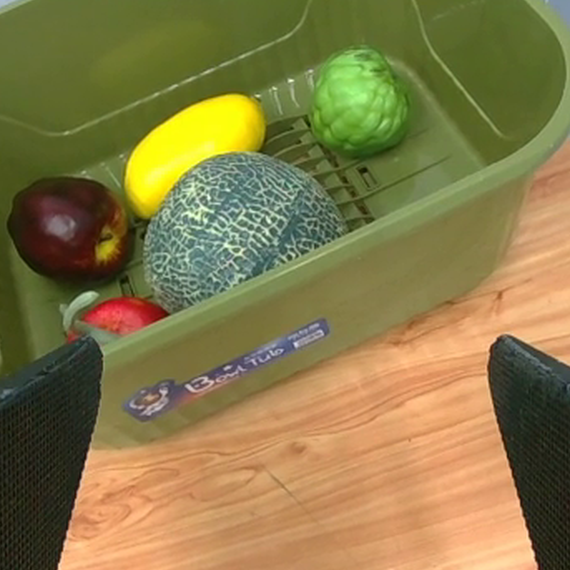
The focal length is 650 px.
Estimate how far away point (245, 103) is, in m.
0.47
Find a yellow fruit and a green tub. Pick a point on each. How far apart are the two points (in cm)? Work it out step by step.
Yellow fruit: pixel (228, 122), depth ≈ 45.7 cm
Green tub: pixel (47, 87), depth ≈ 45.9 cm
Difference across the image ≈ 13.3 cm
Depth difference = 45.9 - 45.7 = 0.2 cm
Total distance = √(difference across the image² + depth difference²) = √(13.3² + 0.2²) = 13.3 cm
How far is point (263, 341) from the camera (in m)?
0.34
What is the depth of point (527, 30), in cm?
35.3
